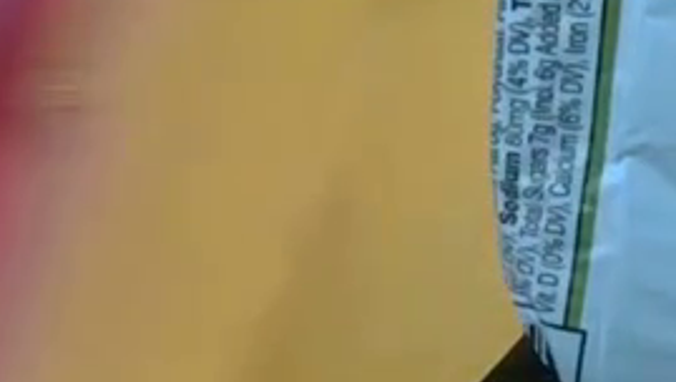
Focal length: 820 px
the blue-silver granola bar @ (x=654, y=61) range from camera - 65mm
pixel (x=358, y=136) camera depth - 205mm
depth of pixel (x=96, y=11) - 232mm
